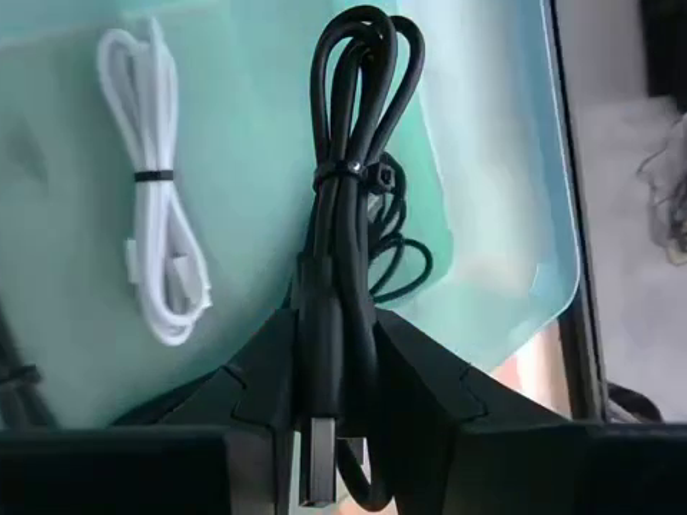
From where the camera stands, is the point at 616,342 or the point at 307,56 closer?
the point at 307,56

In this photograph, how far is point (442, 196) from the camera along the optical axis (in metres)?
0.265

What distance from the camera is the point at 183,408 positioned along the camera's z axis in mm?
63

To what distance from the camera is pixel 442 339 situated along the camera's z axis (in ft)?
0.922

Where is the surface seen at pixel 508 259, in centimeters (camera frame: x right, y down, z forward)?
(10.3, 0.1, 30.5)

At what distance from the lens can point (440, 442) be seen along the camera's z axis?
65 millimetres

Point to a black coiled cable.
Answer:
[345,215]

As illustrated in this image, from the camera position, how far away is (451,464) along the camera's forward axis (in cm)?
6.2

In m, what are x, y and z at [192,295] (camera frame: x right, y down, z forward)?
(-0.057, 0.014, 0.171)

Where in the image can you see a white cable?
(159, 231)

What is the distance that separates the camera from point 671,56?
7.148 ft

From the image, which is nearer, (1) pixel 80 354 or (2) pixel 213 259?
(1) pixel 80 354

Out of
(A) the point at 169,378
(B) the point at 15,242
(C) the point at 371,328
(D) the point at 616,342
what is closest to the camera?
(C) the point at 371,328

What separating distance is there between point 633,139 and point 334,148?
7.779 ft

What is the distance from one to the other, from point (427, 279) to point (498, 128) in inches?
3.88

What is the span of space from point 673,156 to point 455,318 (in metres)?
2.532

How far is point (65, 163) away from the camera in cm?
15.5

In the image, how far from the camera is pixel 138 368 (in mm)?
180

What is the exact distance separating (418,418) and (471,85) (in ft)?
0.765
